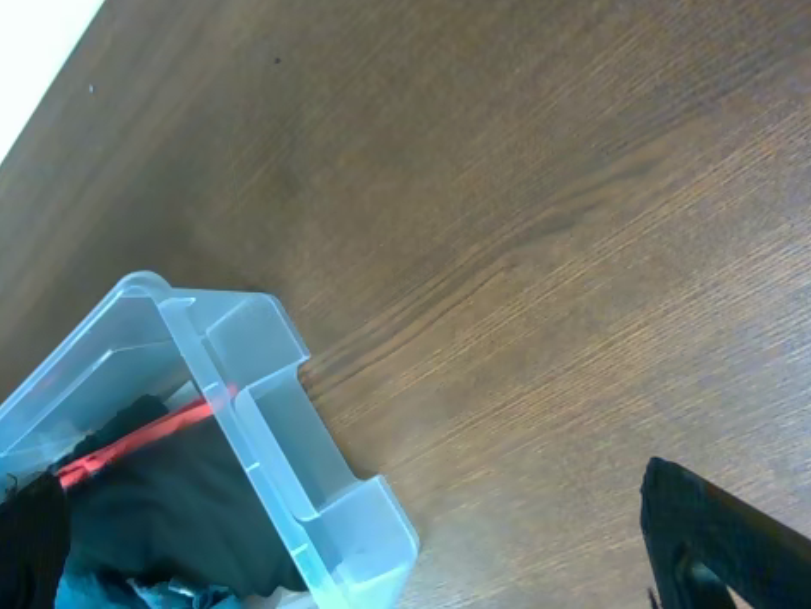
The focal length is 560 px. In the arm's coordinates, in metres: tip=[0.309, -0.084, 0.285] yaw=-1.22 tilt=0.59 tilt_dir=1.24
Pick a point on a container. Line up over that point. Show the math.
Container: at (193, 350)
Where the gripper would land: (548, 324)
Offset right in the picture ≈ -0.174 m
Offset up in the picture ≈ -0.012 m
Picture right, in the arm's axes = (cos(yaw), sin(yaw)) = (cos(-1.22), sin(-1.22)) = (0.344, -0.939)
Picture up, in the arm's axes = (-sin(yaw), cos(yaw)) = (0.939, 0.344)
Move = offset right × picture right + offset up × picture up = -0.174 × (0.344, -0.939) + (-0.012) × (0.939, 0.344) = (-0.071, 0.159) m
Goal = tip + move = (0.309, -0.084) + (-0.071, 0.159) = (0.238, 0.075) m
Length of the move = √((-0.071)² + 0.159²) = 0.174 m
Lined up before moving (within 0.02 m)? 0.174 ≥ 0.02, so no
